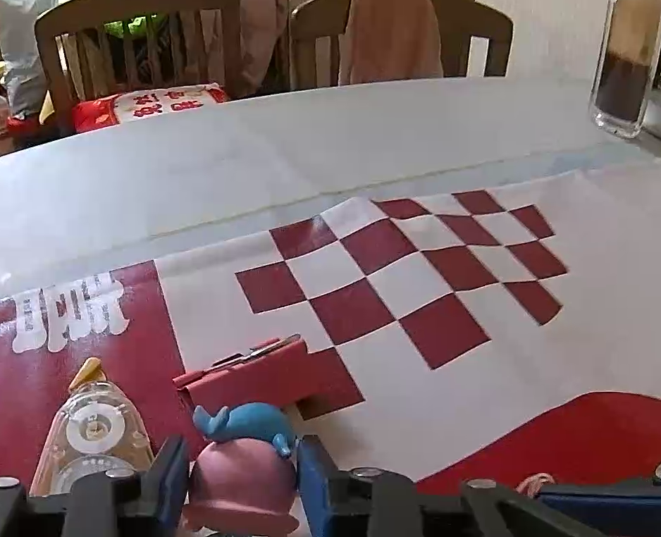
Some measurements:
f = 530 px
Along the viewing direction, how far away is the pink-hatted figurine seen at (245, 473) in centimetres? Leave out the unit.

13.6

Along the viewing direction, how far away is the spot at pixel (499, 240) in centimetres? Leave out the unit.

31.5

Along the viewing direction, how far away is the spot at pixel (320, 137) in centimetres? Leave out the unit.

41.3

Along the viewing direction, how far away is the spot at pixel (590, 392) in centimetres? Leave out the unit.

22.0

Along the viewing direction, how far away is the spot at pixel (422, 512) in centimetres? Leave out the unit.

9.7

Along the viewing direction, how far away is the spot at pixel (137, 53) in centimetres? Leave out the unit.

153.4

